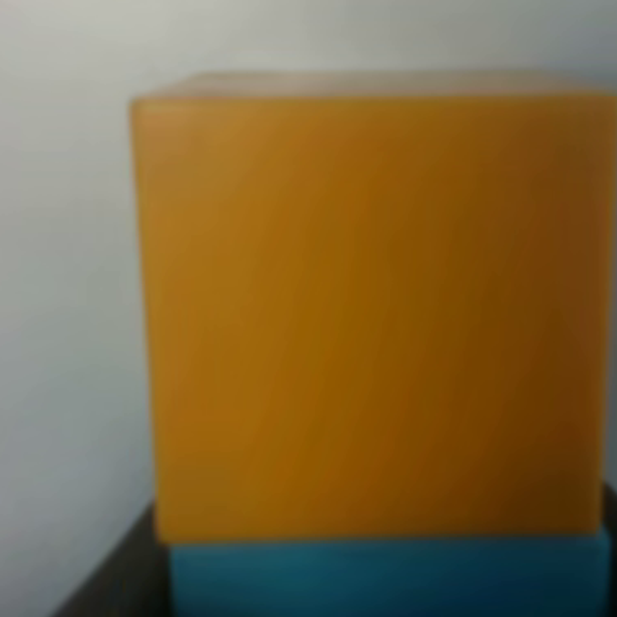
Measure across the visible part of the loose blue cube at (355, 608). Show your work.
Physical size ≈ 4.4 cm
Endpoints: (174, 615), (606, 599)
Apparent size = sqrt((606 - 174)^2 + (615 - 599)^2) = 432 px
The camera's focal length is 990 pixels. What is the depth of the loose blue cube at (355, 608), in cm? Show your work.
Distance from the camera = focal length * physical size / apparent size = 990 * 4.4 / 432 = 10.1 cm
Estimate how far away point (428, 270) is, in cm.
9.2
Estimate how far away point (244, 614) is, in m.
0.103
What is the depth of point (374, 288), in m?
0.093
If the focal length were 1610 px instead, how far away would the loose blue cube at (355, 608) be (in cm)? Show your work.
Distance from the camera = focal length * physical size / apparent size = 1610 * 4.4 / 432 = 16.4 cm
